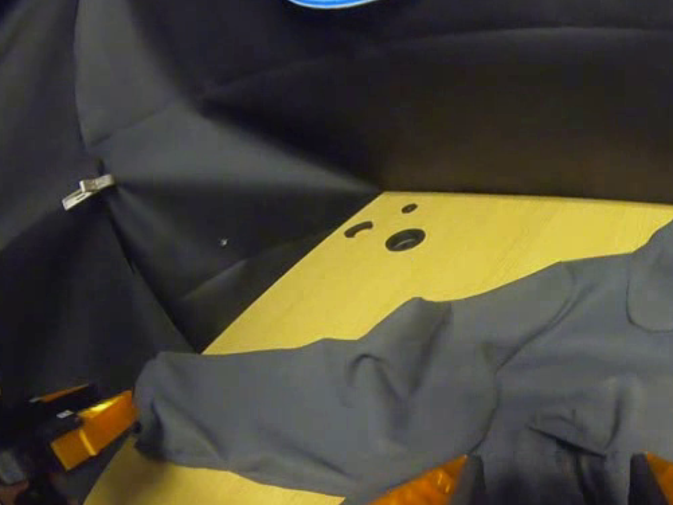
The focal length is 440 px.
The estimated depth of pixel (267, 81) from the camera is 57 cm.
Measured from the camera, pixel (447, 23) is 37 cm away.
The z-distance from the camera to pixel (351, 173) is 66 cm.
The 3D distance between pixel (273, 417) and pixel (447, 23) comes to 45 cm.
